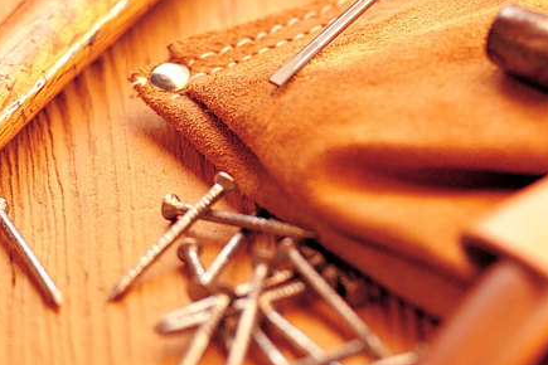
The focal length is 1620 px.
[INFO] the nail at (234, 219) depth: 0.418m.
